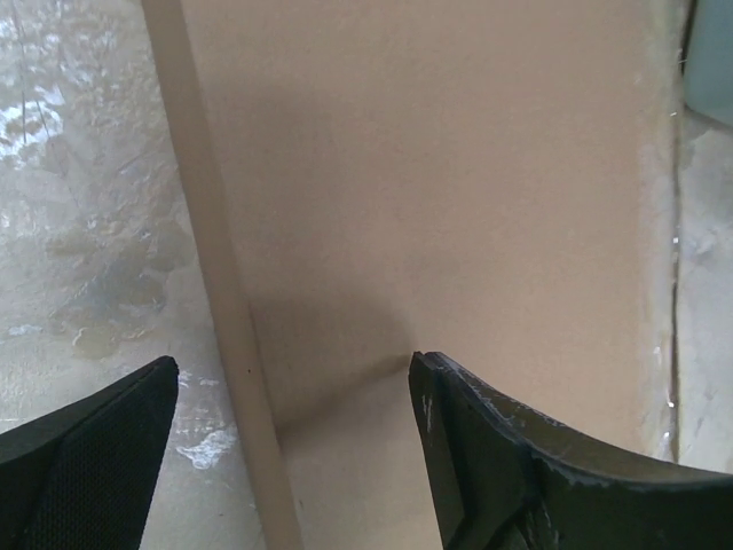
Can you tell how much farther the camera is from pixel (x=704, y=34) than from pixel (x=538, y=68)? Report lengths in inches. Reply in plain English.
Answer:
I'd say 4.6 inches.
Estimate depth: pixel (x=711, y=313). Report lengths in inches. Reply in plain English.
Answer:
Roughly 13.8 inches.
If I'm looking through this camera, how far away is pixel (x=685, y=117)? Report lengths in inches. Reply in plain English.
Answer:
Roughly 12.2 inches from the viewpoint.
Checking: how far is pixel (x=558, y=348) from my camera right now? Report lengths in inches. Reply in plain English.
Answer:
About 7.4 inches.
